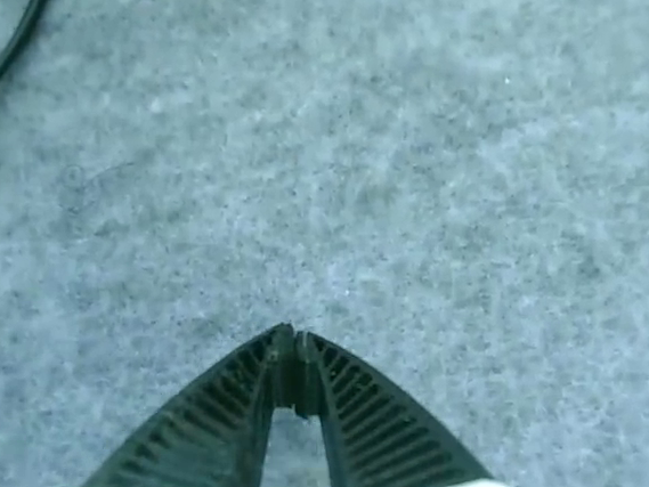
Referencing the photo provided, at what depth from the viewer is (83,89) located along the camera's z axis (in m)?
0.147

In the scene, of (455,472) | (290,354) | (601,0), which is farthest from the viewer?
(601,0)

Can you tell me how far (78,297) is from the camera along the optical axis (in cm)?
13.9

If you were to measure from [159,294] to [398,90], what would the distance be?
0.273 feet

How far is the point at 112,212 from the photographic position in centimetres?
14.1

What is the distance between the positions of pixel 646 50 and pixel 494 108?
4.1 cm

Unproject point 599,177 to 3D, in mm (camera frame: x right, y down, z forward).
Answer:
(69, -17, 127)

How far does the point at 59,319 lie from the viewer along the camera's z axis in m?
0.139

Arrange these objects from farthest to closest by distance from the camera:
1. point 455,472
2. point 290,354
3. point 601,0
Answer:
point 601,0 → point 290,354 → point 455,472

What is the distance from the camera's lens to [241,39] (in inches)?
5.65

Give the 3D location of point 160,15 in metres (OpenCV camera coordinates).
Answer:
(-0.046, -0.064, 0.147)

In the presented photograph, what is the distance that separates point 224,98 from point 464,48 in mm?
66

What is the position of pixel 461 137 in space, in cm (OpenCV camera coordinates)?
(3.6, -2.8, 13.3)

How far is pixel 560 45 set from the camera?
0.133 meters

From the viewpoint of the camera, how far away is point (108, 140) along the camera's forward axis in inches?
5.67

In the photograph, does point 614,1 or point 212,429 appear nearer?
point 212,429

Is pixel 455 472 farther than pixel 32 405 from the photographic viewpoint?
No

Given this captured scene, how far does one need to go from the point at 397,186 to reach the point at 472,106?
0.094ft

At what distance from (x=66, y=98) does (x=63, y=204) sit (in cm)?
3.0

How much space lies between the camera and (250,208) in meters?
0.137

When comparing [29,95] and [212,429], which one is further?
[29,95]

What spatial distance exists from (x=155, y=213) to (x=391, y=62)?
2.96 inches

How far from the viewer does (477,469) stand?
80mm
